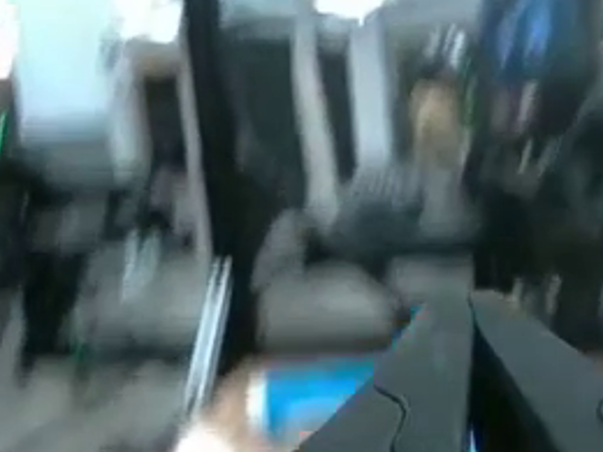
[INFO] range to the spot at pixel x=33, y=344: 91.4 cm.
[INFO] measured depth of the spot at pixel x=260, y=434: 65.3 cm.
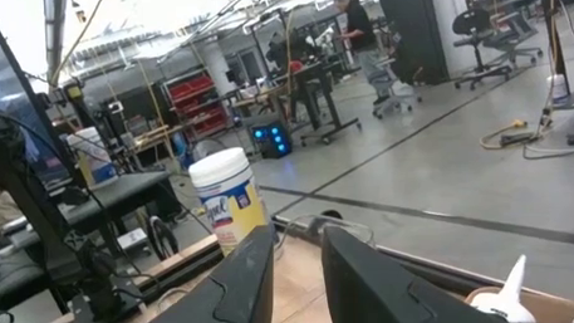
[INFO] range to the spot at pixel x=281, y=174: 443.9 cm.
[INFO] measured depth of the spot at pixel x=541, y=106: 369.1 cm.
